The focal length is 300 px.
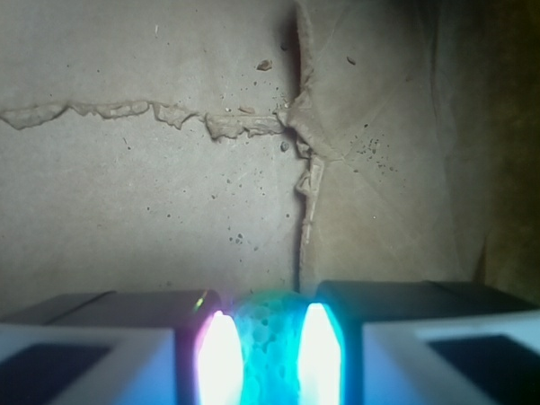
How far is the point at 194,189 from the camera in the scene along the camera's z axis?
73 millimetres

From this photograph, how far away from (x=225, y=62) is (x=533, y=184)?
0.327 feet

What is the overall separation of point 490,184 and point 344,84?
5.8 cm

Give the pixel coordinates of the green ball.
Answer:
(271, 357)

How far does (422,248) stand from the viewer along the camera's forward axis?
9.3 cm

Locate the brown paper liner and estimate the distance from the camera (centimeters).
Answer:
[145, 211], 6.9 centimeters

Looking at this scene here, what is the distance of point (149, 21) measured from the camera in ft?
0.24

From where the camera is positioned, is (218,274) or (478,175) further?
(478,175)

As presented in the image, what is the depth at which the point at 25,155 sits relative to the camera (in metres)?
0.06

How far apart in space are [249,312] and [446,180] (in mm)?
74

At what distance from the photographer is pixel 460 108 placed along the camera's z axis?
0.315 feet

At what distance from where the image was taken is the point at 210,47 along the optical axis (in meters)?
0.08

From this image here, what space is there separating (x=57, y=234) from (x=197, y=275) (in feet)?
0.11

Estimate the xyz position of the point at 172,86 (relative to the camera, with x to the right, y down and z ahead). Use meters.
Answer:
(-0.025, -0.030, 0.074)

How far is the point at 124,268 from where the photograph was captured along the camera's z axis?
0.215ft

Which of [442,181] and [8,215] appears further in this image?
[442,181]

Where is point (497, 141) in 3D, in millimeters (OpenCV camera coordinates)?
(74, -20, 94)

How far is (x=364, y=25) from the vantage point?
3.46 inches

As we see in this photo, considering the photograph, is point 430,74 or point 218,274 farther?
point 430,74
